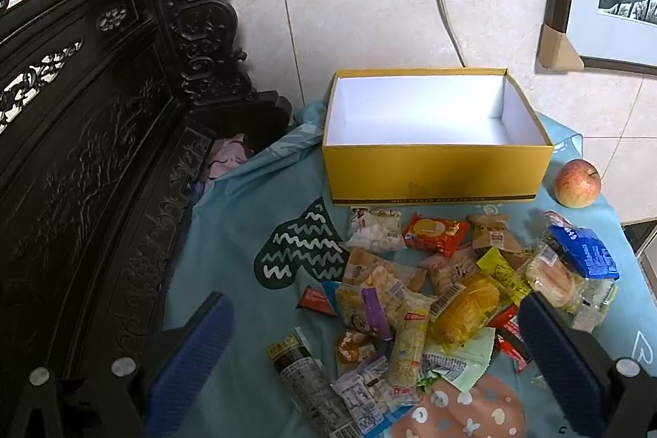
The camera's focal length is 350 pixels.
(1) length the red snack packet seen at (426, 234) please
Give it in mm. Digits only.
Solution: 81
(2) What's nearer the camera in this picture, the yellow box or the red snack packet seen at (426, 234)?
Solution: red snack packet
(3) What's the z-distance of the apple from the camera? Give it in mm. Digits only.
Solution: 464
